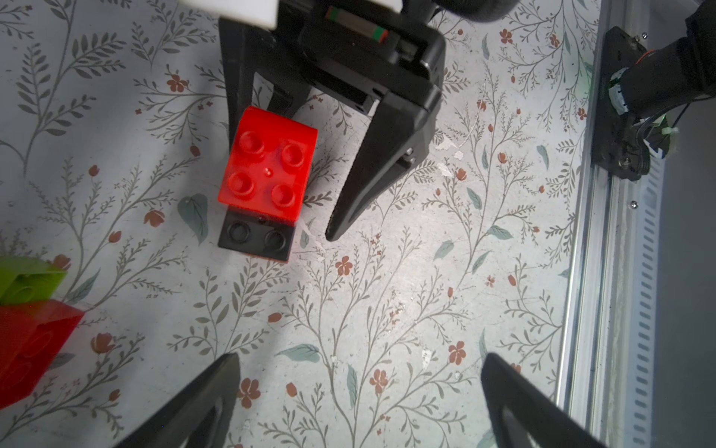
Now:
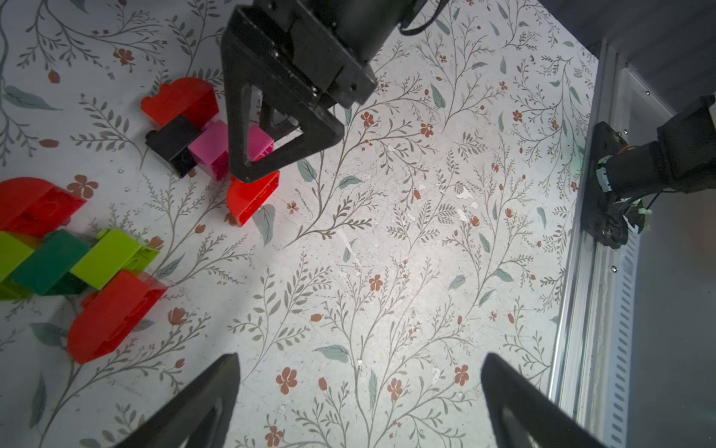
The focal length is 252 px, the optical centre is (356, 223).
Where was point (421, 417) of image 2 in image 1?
[413, 406]
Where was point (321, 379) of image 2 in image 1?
[289, 384]
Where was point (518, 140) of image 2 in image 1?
[509, 67]
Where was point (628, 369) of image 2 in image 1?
[653, 314]
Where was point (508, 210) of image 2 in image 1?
[501, 154]
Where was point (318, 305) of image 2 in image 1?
[276, 303]
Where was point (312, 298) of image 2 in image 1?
[267, 296]
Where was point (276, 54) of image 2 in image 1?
moved
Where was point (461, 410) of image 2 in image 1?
[460, 391]
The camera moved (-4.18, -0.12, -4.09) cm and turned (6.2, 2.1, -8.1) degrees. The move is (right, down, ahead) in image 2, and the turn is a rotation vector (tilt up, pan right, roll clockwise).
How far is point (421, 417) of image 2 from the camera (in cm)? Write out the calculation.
Match in image 1: (413, 406)
Lens distortion: small, but non-square pixels can throw off triangulation
Depth by eye: about 22.8 cm
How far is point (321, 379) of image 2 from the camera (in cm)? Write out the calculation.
Match in image 1: (289, 384)
Lens distortion: small, but non-square pixels can throw off triangulation
Depth by eye: about 20.7 cm
